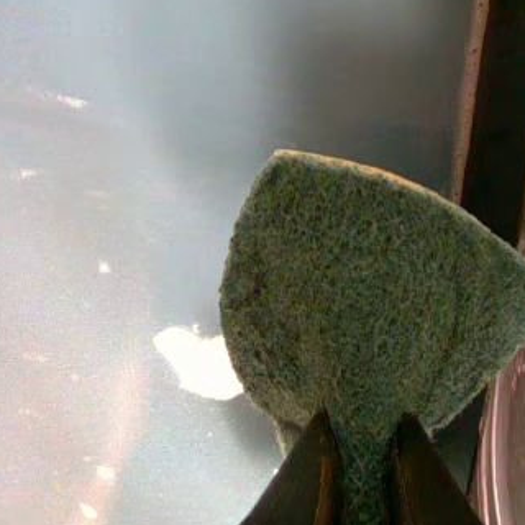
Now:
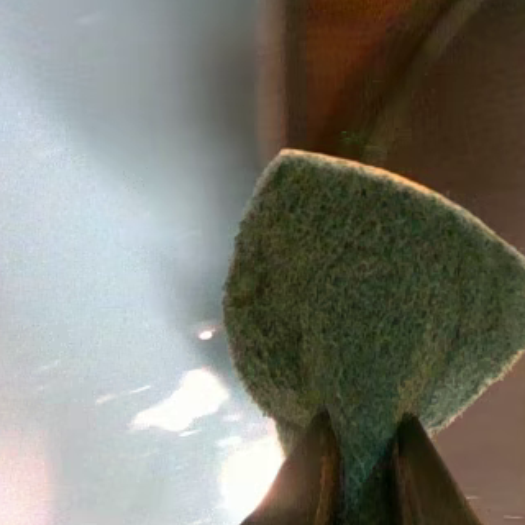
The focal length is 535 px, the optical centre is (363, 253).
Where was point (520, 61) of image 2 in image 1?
out of view
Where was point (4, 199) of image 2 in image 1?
[148, 147]
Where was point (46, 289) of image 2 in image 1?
[180, 254]
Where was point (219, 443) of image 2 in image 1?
hidden
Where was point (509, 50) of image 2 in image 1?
out of view
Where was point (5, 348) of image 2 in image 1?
[130, 312]
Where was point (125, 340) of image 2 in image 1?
hidden
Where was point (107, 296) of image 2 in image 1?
hidden
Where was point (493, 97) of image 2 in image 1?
out of view
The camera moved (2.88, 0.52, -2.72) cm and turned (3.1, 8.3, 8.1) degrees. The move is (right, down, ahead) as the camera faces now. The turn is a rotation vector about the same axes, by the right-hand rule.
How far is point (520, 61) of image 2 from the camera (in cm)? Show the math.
Same point in image 1: out of view, so can't triangulate
Depth ~ 18.0 cm
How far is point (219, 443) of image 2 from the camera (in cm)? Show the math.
Same point in image 1: hidden, so can't triangulate
Depth ~ 17.9 cm
